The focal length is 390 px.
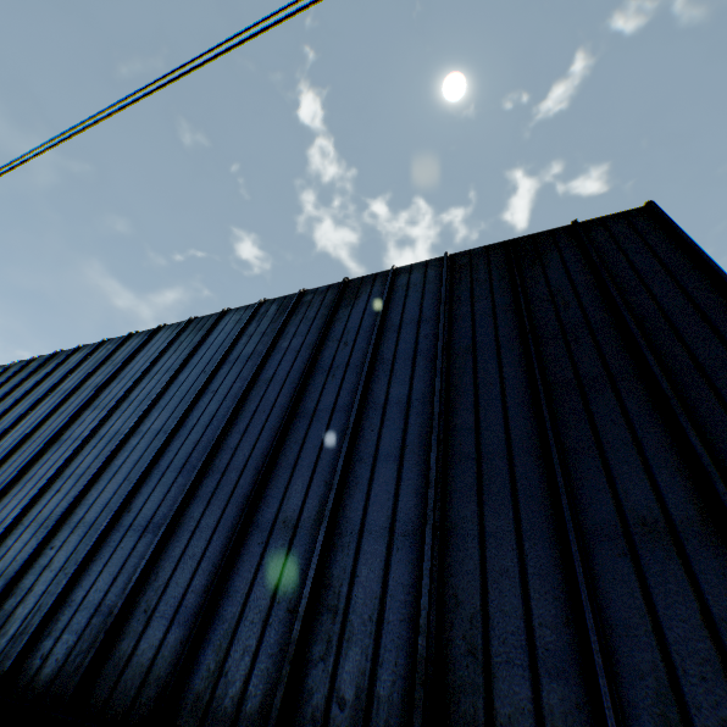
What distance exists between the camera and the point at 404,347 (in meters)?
7.79

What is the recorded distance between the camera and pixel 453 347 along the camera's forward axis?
726cm

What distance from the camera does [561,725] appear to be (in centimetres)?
320

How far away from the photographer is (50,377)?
45.6ft

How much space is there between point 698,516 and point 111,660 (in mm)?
7019

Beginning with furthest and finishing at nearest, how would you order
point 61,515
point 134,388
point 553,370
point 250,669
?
point 134,388 > point 61,515 > point 553,370 > point 250,669

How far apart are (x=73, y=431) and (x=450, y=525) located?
10.2m

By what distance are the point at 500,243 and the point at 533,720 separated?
29.0ft

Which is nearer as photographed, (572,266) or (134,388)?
(572,266)

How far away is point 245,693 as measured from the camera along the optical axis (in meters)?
4.15

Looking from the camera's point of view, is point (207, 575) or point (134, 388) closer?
point (207, 575)

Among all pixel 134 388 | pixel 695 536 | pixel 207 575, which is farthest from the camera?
pixel 134 388

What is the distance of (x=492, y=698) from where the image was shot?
346cm

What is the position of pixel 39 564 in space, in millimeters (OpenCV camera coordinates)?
(-5672, 3516, 6773)

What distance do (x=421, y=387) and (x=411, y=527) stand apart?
250 centimetres

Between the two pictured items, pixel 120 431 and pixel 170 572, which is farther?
pixel 120 431

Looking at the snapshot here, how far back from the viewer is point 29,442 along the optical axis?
10538 millimetres

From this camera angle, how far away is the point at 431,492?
16.5 ft

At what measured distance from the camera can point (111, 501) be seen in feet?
24.2

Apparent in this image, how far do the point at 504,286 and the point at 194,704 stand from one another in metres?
8.16

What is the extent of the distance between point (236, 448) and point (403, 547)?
3.86 meters

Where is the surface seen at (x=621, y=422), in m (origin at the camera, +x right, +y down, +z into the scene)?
(3.26, 0.75, 4.98)

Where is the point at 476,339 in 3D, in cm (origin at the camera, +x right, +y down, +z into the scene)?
(207, -44, 718)
